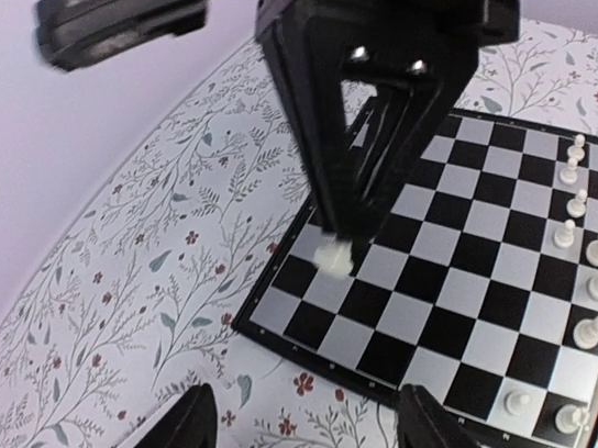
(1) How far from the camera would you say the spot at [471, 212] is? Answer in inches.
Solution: Around 10.8 inches.
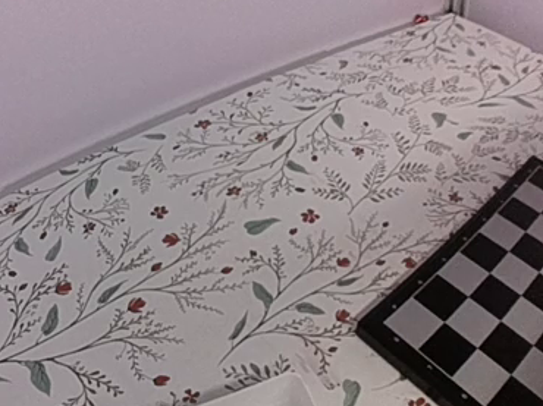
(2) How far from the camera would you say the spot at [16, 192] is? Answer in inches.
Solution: Around 20.0 inches.
